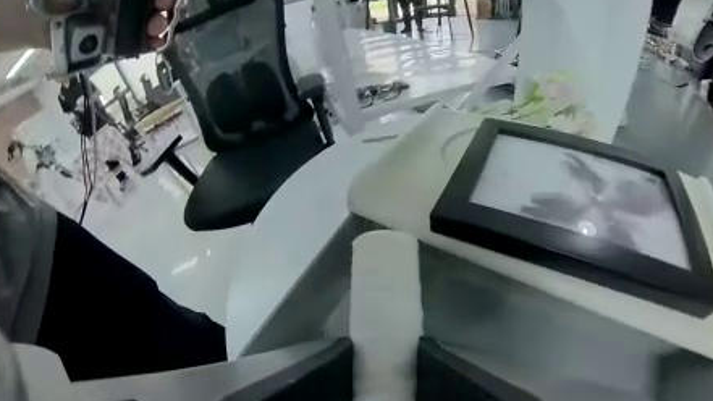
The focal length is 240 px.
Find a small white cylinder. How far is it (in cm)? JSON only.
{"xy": [385, 320], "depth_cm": 10.2}
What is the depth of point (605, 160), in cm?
13.2
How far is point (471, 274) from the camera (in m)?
0.129
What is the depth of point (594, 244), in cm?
9.6
